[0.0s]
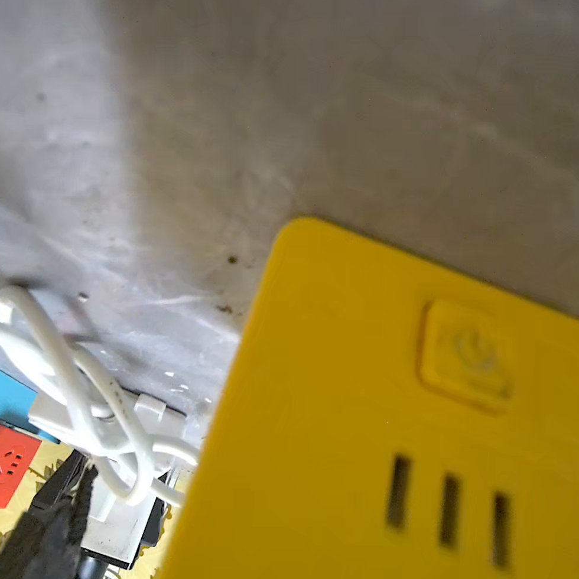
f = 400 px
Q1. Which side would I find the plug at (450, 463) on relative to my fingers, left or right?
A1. Right.

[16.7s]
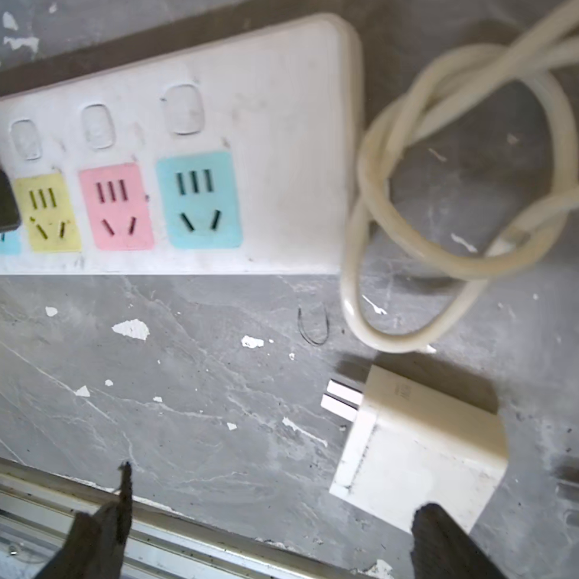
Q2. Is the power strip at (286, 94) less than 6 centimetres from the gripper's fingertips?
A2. No.

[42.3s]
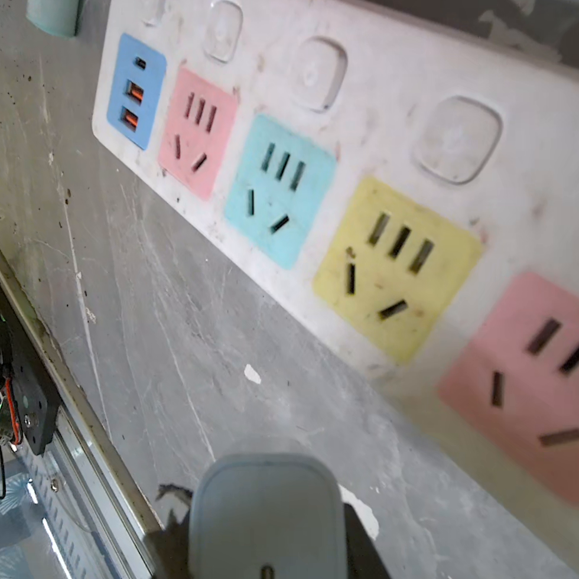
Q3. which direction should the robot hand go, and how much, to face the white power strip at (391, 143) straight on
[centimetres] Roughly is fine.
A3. Right by 3 centimetres / up by 8 centimetres.

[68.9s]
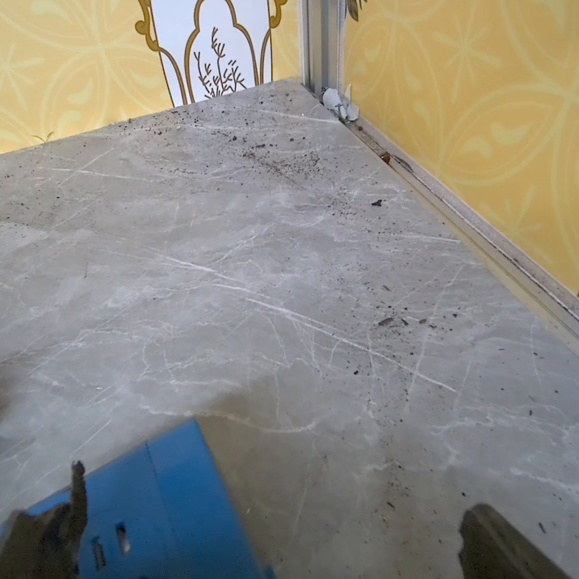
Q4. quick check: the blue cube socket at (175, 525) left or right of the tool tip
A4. Left.

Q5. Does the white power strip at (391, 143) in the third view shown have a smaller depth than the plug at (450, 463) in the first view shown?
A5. No.

